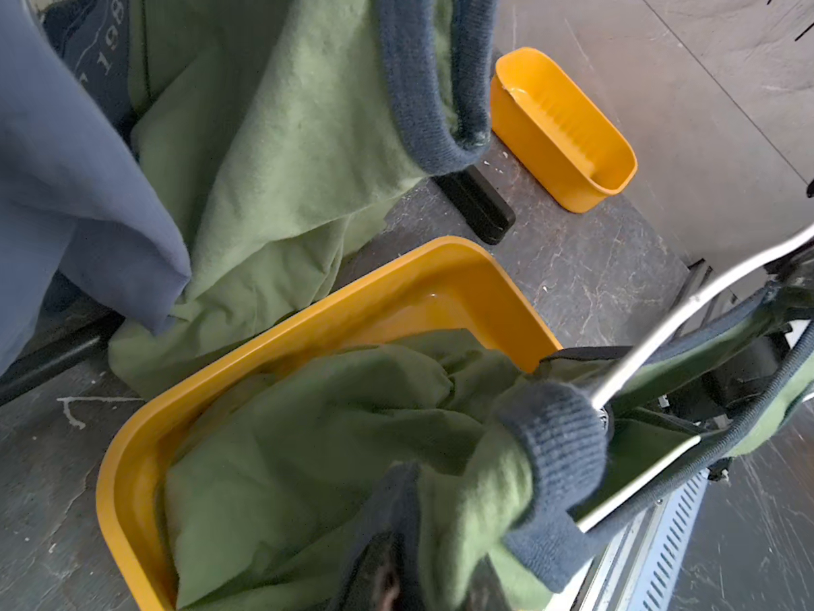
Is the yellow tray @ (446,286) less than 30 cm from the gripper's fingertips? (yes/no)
No
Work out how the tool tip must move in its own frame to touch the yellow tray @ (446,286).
Right by 2.2 cm, then down by 10.8 cm, then forward by 36.3 cm
